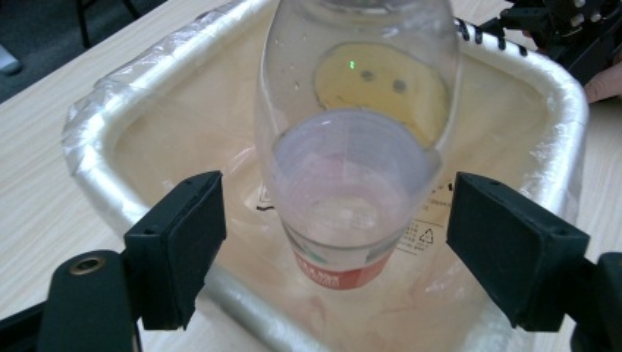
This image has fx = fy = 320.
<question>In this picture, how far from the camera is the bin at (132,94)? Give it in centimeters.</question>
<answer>around 13cm</answer>
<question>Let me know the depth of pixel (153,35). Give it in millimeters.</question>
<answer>around 385mm</answer>
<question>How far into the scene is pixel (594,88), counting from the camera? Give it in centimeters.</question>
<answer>around 26cm</answer>
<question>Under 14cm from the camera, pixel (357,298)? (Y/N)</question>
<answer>N</answer>
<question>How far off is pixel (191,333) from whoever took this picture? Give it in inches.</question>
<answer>around 9in</answer>
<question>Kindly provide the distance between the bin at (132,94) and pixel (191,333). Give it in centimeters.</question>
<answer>around 17cm</answer>
